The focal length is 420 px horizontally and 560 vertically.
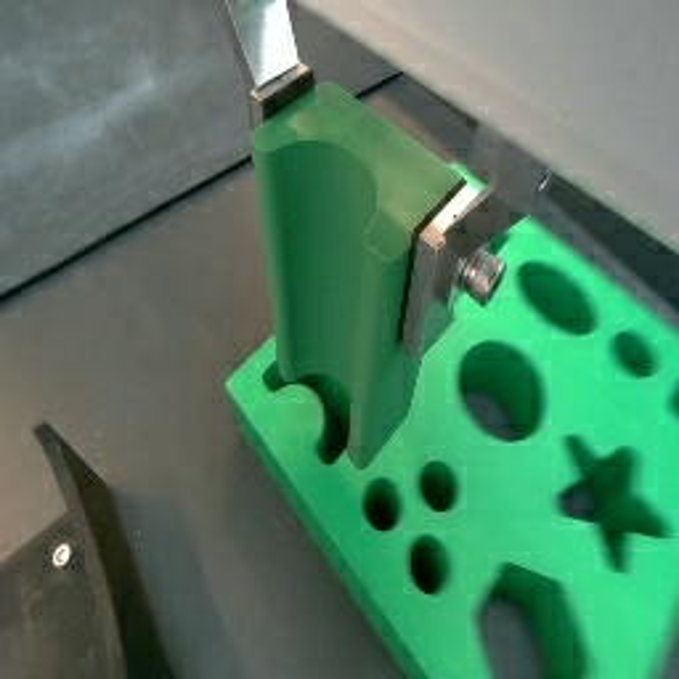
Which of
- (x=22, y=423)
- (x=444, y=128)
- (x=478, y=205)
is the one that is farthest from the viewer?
(x=444, y=128)

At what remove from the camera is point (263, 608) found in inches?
9.62

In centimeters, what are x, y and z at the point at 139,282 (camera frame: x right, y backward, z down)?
(-16.4, -35.1, -3.6)

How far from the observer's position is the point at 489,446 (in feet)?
0.769

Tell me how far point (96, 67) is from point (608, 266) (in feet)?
1.517

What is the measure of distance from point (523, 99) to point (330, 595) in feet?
0.765

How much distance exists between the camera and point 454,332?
26.8cm

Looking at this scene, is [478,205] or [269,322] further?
[269,322]

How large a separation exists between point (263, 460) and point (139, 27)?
1.034ft

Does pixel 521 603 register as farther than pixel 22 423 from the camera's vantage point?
No

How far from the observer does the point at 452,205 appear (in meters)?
0.116

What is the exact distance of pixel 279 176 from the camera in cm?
13.8

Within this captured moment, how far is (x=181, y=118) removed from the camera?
386 mm

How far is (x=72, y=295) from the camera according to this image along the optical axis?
34.5 cm

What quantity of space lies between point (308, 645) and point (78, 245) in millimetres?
308

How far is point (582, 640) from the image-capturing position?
19.4 centimetres

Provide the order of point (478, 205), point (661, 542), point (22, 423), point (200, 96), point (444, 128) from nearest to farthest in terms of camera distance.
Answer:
point (478, 205) → point (661, 542) → point (22, 423) → point (200, 96) → point (444, 128)

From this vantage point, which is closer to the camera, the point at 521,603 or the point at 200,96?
the point at 521,603

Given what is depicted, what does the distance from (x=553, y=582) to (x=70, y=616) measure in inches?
10.43

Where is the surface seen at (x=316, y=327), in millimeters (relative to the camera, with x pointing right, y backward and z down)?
(-6, -181, -4)

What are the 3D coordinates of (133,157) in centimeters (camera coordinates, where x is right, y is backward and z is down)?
(-17.9, -37.1, -12.3)

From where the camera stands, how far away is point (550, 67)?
64 millimetres

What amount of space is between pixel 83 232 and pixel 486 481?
0.353 meters
